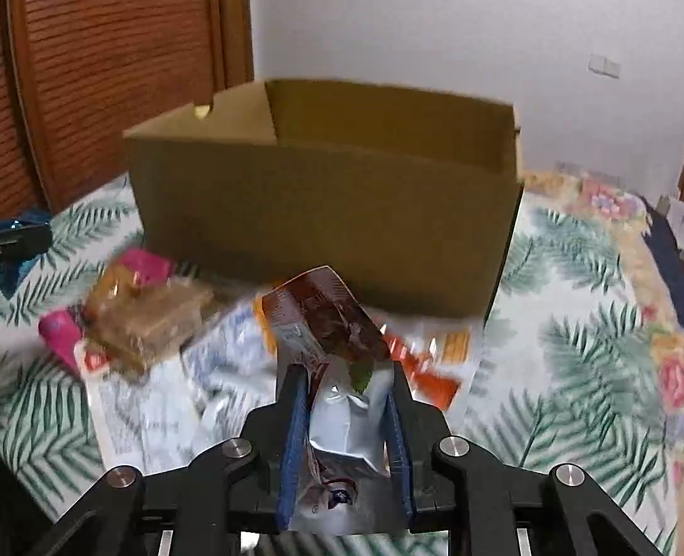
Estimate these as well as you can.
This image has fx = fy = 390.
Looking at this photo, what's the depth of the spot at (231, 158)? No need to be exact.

It's about 24 centimetres away.

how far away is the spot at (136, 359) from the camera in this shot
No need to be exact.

It's 21 centimetres away.

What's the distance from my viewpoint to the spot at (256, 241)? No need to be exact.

I'd say 28 centimetres.

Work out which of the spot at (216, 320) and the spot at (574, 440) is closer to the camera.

That would be the spot at (574, 440).

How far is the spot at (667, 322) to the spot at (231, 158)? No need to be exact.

Straight line: 88 centimetres.

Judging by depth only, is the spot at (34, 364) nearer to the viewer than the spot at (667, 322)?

yes

